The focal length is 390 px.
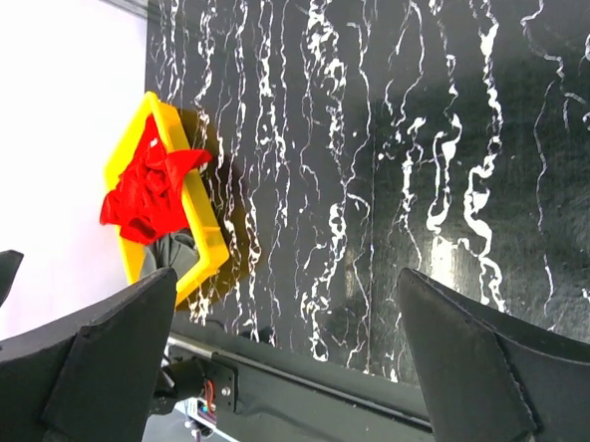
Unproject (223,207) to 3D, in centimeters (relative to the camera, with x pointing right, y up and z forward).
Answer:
(-12.0, 2.2, 65.7)

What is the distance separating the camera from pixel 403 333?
1.420ft

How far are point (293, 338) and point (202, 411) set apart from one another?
0.883ft

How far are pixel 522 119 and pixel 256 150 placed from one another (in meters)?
0.37

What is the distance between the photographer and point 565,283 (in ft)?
1.10

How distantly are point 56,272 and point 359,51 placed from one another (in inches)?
28.24

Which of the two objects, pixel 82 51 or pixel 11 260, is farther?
pixel 82 51

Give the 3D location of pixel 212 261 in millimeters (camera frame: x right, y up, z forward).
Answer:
(-127, -62, 600)

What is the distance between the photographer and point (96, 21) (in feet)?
2.75

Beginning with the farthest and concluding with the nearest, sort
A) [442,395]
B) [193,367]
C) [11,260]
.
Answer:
1. [193,367]
2. [11,260]
3. [442,395]

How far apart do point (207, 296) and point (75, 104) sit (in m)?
0.51

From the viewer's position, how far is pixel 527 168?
358 millimetres

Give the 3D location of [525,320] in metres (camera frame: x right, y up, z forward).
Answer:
(0.210, -0.090, 0.354)

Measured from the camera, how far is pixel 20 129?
73.9 cm

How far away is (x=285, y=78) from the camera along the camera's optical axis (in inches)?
22.53

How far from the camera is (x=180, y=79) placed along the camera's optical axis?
0.77 m

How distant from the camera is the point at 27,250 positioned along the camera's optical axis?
74.9cm

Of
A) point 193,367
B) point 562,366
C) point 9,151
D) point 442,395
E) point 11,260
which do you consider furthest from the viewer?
point 9,151

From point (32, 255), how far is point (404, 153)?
72.8 cm

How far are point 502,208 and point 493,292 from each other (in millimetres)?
80

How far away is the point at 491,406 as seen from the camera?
0.08 meters

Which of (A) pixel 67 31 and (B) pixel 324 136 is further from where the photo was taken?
(A) pixel 67 31

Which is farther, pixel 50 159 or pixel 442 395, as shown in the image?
pixel 50 159
